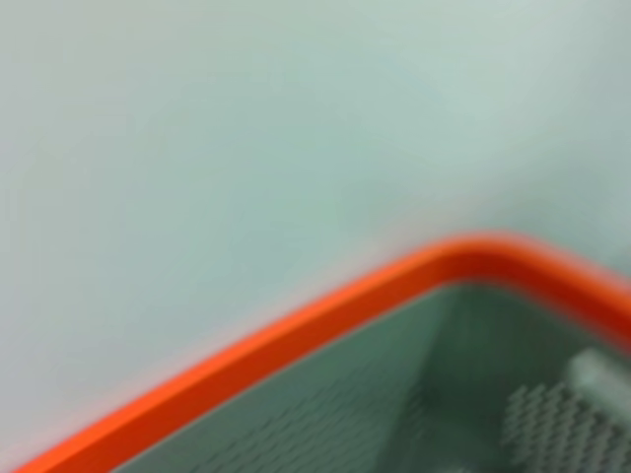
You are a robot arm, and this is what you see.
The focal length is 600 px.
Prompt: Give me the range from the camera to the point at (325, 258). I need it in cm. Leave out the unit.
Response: 28.3

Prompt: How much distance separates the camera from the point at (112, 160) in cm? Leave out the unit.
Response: 19.8

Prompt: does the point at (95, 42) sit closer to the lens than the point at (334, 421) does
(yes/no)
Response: Yes

